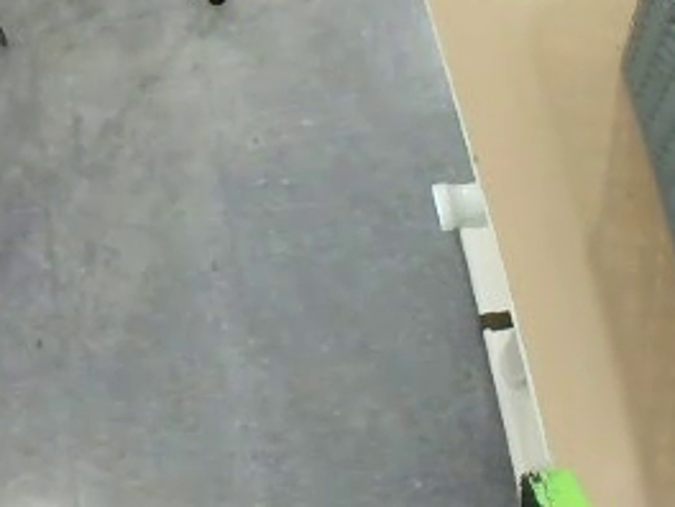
The distance from the camera to pixel (14, 229) comes out to 1.45 m.
Relative to the camera, pixel (29, 195) sits at a depth of 1.46 m.
Going straight from pixel (29, 195) to pixel (308, 259) covers 0.48 m.
Looking through the camera, pixel (269, 144) is about 1.43 m away.
From where the picture was taken, pixel (328, 88) is about 1.44 m away.
In the real scene, pixel (448, 377) and pixel (203, 295) are separated by 0.39 m, point to point.
